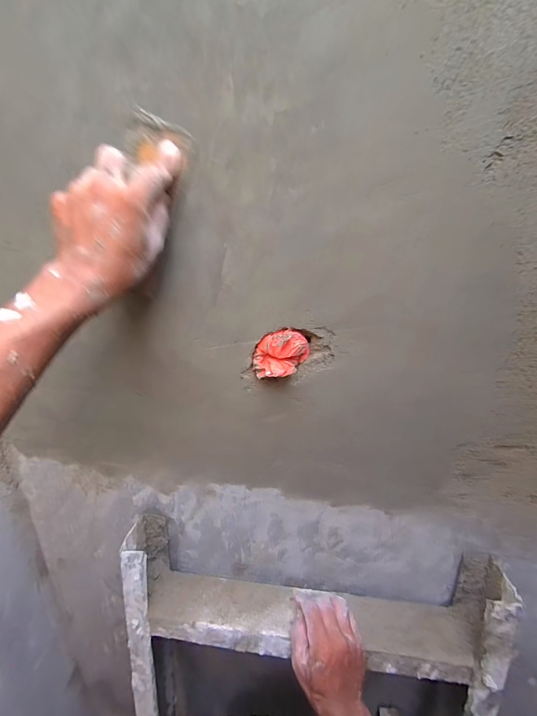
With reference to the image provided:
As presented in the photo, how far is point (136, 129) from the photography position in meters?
0.295

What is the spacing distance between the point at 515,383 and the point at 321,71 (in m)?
0.362

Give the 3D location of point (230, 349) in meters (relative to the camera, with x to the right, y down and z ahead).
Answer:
(-0.044, -0.010, 0.373)

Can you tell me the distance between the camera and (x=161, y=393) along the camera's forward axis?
1.344ft

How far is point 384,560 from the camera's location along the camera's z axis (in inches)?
18.63

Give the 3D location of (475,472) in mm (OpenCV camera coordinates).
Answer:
(263, 145, 399)

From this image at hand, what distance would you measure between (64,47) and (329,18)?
235 millimetres

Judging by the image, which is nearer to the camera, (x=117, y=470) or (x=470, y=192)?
(x=470, y=192)

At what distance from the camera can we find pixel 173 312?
1.179 ft

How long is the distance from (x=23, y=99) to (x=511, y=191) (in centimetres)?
46.5

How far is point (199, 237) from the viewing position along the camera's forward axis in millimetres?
326

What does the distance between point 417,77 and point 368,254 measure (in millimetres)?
142

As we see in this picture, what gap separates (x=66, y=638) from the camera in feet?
2.138

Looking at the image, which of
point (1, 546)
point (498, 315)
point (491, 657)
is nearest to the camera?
point (498, 315)

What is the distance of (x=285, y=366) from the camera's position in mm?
352

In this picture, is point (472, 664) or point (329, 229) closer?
point (329, 229)

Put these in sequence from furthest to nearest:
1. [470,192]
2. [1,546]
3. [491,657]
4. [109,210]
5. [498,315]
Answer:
[1,546], [491,657], [498,315], [470,192], [109,210]

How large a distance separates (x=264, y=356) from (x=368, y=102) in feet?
0.837

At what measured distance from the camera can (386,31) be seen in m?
0.249

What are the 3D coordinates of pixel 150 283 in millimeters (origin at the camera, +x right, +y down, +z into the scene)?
(-130, -83, 349)

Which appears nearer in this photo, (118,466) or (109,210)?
(109,210)

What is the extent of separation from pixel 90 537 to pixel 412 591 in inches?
21.19

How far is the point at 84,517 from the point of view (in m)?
0.520
